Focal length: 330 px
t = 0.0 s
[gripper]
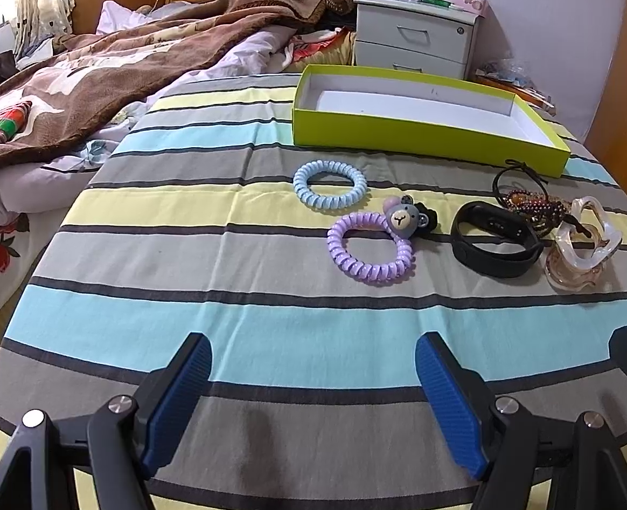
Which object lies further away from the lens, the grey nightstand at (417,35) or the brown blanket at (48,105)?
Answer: The grey nightstand
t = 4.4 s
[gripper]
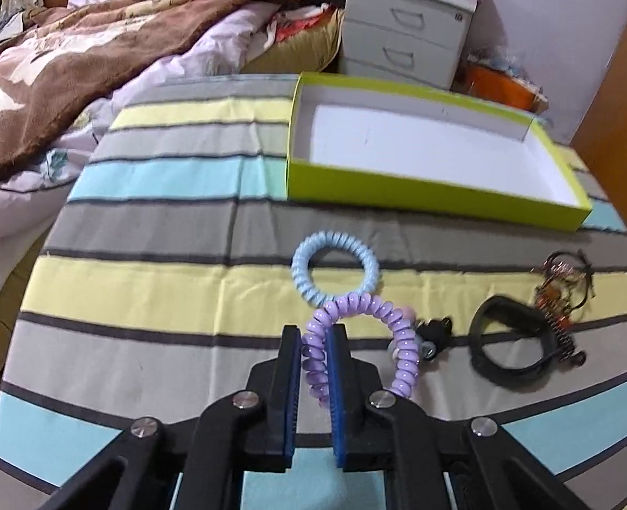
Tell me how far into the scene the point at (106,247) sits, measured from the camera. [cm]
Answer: About 19 centimeters
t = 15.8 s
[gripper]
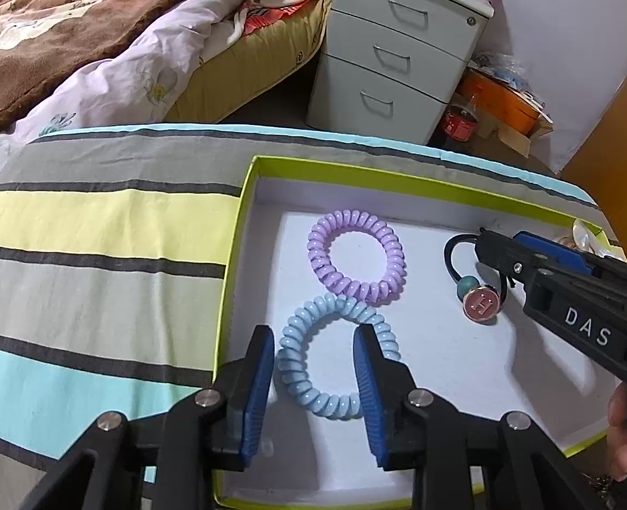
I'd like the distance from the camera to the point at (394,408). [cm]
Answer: About 8 centimeters
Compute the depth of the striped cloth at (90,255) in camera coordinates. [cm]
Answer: About 14 centimeters
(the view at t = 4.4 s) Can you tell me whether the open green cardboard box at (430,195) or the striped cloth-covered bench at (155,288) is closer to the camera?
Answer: The striped cloth-covered bench
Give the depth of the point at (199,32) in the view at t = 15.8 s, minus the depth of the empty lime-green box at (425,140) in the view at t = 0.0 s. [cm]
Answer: 18 centimeters
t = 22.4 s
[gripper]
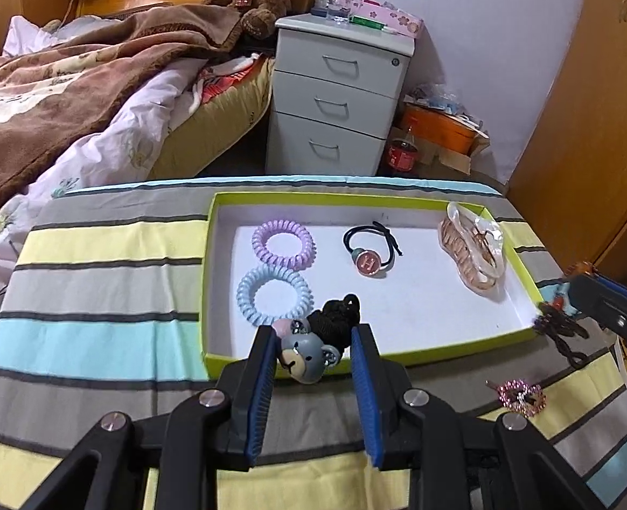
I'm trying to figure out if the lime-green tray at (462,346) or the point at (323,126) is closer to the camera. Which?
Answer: The lime-green tray at (462,346)
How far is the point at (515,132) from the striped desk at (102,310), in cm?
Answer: About 153 centimeters
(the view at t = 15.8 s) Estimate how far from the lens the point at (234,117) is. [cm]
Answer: About 95 centimeters
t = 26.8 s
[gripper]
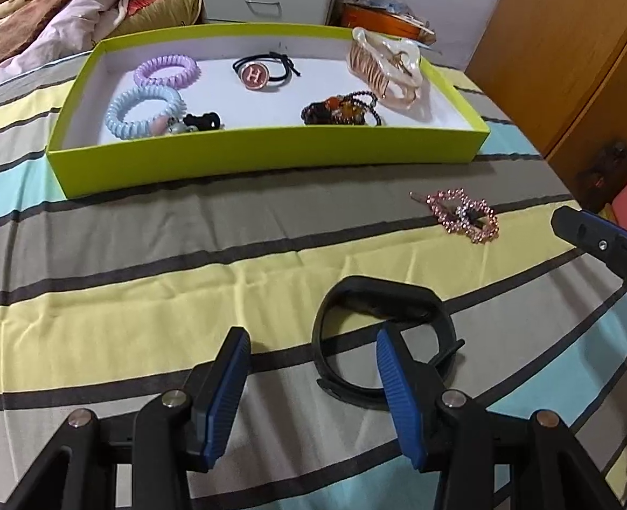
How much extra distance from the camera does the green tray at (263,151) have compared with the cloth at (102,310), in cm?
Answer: About 4 centimeters
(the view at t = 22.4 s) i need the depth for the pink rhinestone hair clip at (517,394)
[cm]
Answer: About 20 centimeters
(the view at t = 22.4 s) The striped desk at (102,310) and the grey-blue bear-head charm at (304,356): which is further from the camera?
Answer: The striped desk
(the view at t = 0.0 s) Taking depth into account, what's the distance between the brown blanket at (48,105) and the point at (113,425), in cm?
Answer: About 91 centimeters
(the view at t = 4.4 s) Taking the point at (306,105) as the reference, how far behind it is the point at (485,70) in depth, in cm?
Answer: About 64 centimeters
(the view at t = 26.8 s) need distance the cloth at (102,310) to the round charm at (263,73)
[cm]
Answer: About 18 centimeters
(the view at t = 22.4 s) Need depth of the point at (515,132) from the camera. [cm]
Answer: About 118 centimeters
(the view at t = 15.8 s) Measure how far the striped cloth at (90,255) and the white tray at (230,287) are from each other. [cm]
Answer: About 9 centimeters
